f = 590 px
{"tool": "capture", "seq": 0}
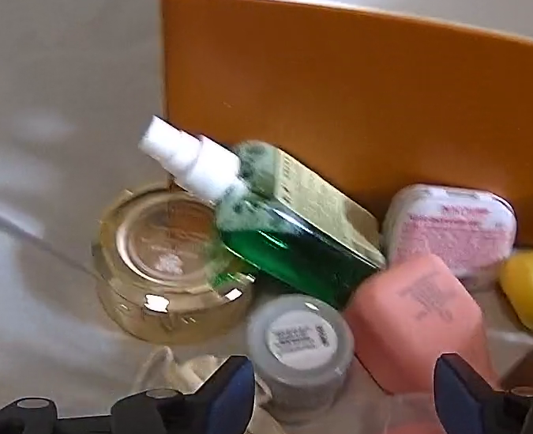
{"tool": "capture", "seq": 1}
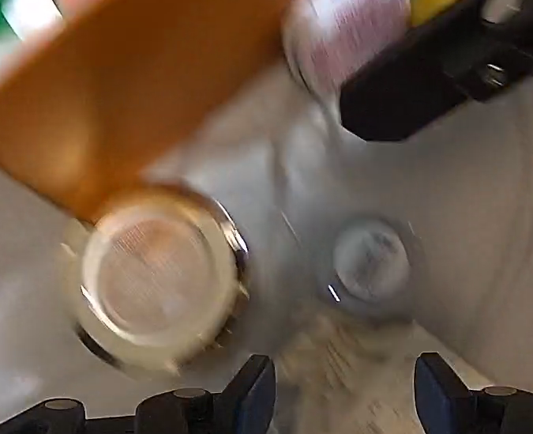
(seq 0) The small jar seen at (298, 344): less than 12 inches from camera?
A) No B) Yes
B
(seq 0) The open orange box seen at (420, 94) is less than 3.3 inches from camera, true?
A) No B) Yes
A
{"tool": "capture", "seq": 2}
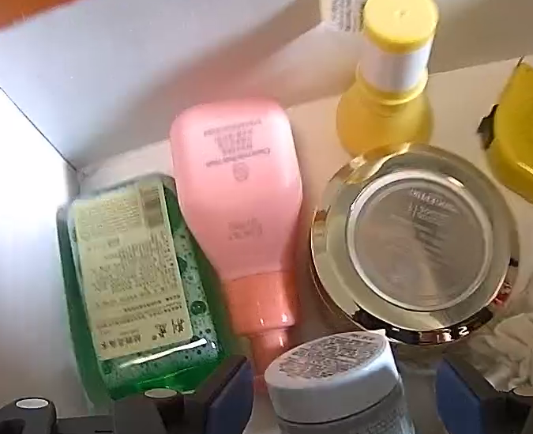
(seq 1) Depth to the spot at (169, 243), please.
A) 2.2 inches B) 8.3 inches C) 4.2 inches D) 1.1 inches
B
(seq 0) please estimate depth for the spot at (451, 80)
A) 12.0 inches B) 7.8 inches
B
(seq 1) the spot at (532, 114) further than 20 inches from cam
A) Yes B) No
B
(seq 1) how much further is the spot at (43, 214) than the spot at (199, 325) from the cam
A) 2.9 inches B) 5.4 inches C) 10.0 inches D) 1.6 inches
D
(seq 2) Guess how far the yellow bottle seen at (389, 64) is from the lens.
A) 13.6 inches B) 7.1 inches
B
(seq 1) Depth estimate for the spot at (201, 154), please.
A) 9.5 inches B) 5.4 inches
A
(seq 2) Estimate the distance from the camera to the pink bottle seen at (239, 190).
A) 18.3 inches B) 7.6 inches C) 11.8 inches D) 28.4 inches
B
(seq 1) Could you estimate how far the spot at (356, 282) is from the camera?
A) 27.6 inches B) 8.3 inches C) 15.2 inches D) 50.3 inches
B
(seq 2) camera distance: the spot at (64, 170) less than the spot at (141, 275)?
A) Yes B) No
B
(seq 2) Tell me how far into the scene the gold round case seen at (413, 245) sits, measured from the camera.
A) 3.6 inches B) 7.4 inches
B
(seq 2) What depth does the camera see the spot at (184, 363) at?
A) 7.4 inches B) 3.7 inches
A
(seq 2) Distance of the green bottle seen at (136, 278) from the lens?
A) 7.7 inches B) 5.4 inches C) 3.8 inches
A
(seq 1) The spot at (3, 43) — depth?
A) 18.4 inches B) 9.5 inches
B
